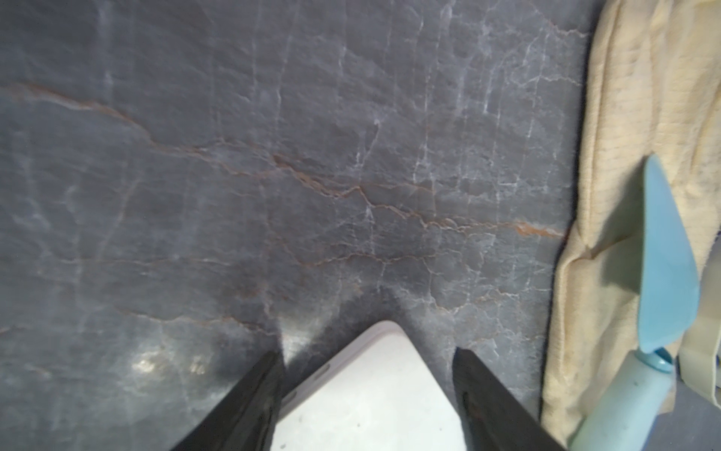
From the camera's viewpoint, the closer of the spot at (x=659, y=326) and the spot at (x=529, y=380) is the spot at (x=659, y=326).
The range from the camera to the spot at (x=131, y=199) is 7.4 centimeters.
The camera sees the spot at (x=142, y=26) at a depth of 6.8 centimeters.
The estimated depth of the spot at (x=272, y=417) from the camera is 8.8 centimeters.
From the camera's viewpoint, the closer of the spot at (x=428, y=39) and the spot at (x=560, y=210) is the spot at (x=428, y=39).
